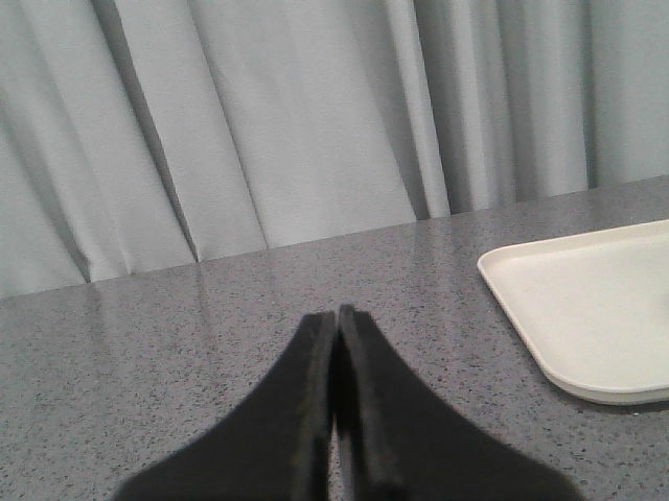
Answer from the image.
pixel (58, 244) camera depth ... 64 cm
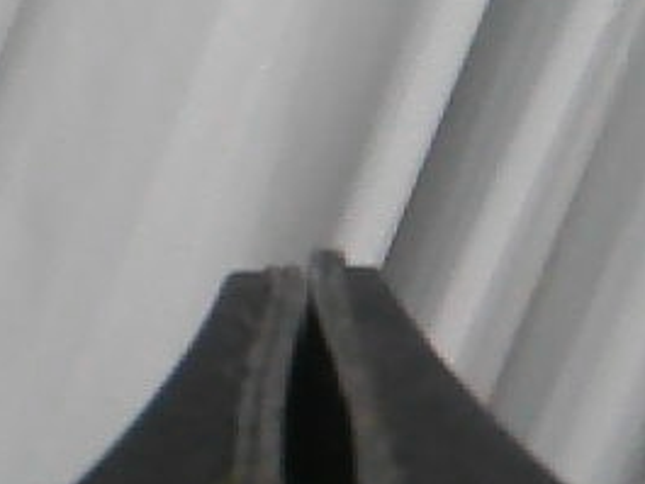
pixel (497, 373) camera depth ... 76 cm
